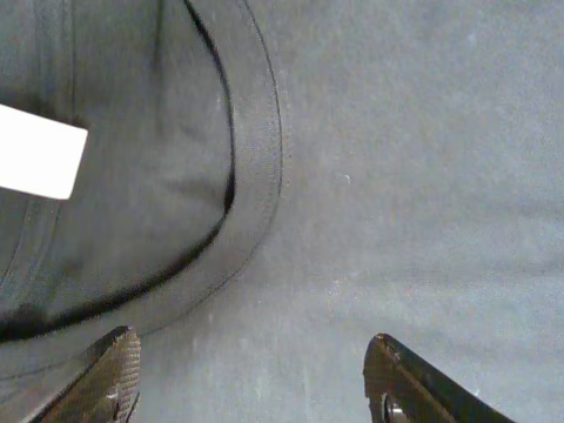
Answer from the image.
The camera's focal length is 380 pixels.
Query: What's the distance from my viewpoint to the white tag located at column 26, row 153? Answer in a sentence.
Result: The distance from the camera to the white tag located at column 26, row 153 is 144 millimeters.
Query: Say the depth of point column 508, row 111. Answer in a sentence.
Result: From the lens, point column 508, row 111 is about 185 millimeters away.
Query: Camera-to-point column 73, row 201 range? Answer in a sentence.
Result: The estimated depth of point column 73, row 201 from the camera is 154 millimeters.
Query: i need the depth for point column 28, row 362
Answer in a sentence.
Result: The estimated depth of point column 28, row 362 from the camera is 169 millimeters.
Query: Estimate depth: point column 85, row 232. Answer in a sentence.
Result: By my estimate, point column 85, row 232 is 158 millimeters from the camera.
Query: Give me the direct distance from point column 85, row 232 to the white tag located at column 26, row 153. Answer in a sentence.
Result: The white tag located at column 26, row 153 lies at a distance from point column 85, row 232 of about 39 millimeters.
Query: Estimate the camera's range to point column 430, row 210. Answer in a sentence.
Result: Relative to the camera, point column 430, row 210 sits at a depth of 192 millimeters.
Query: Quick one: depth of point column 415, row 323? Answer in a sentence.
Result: Point column 415, row 323 sits 210 millimeters from the camera.
